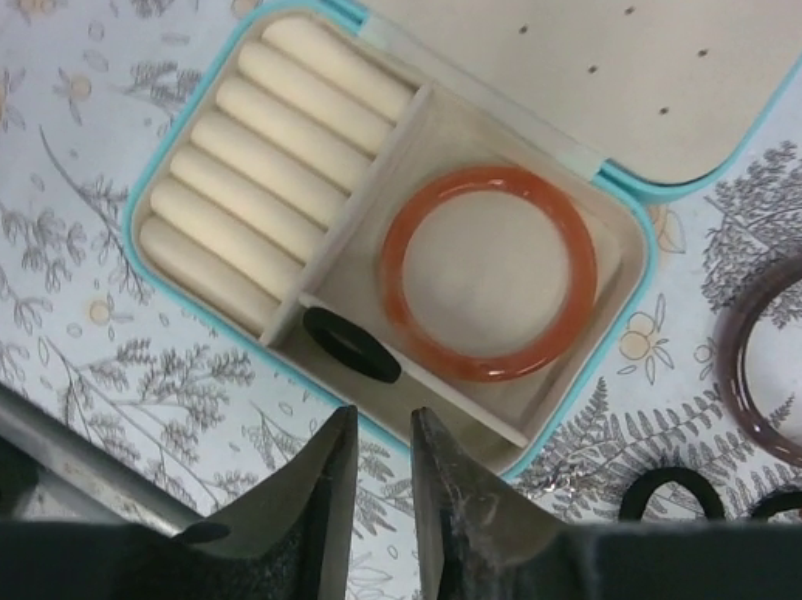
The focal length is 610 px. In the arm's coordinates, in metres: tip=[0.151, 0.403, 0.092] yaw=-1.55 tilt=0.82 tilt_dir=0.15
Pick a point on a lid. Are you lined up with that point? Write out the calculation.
Lid: pixel (652, 65)
Going straight down, the gripper lands at: (410, 388)
Error right in the image ≈ 0.076 m
Error up in the image ≈ 0.103 m
Image right, in the arm's axes = (cos(yaw), sin(yaw)) = (cos(-1.55), sin(-1.55)) = (0.021, -1.000)
Image up, in the arm's axes = (-sin(yaw), cos(yaw)) = (1.000, 0.021)
Move = error right × image right + error up × image up = 0.076 × (0.021, -1.000) + 0.103 × (1.000, 0.021) = (0.105, -0.074) m
Target = tip + move = (0.151, 0.403) + (0.105, -0.074) = (0.256, 0.329) m
Distance to move = √(0.105² + (-0.074)²) = 0.128 m
Lined up (within 0.02 m)? 0.128 ≥ 0.02, so no
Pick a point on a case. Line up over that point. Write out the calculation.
Case: pixel (618, 82)
Going straight down, the gripper lands at: (410, 388)
Error right in the image ≈ 0.066 m
Error up in the image ≈ 0.099 m
Image right, in the arm's axes = (cos(yaw), sin(yaw)) = (cos(-1.55), sin(-1.55)) = (0.021, -1.000)
Image up, in the arm's axes = (-sin(yaw), cos(yaw)) = (1.000, 0.021)
Move = error right × image right + error up × image up = 0.066 × (0.021, -1.000) + 0.099 × (1.000, 0.021) = (0.100, -0.064) m
Target = tip + move = (0.151, 0.403) + (0.100, -0.064) = (0.251, 0.339) m
Distance to move = √(0.100² + (-0.064)²) = 0.119 m
Already lined up (within 0.02 m)? 0.119 ≥ 0.02, so no
